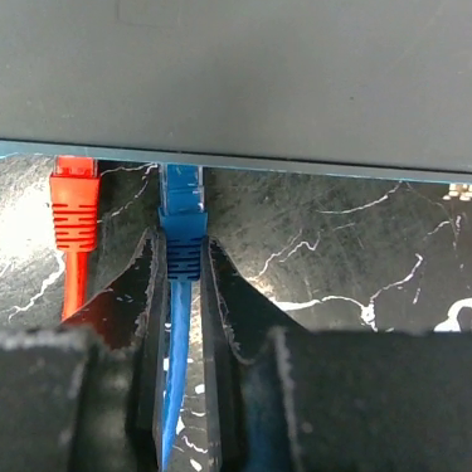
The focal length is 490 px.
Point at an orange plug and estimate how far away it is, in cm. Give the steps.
Position in the image: (74, 178)
Edge pixels: (56, 237), (96, 237)
Apparent size = 96 − 56 = 40 px
Physical size ≈ 1.1 cm
Distance from the camera = focal length × physical size ÷ apparent size = 490 × 1.1 ÷ 40 = 13.5 cm
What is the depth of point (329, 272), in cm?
17.3
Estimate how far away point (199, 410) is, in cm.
17.9
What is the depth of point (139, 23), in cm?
10.4
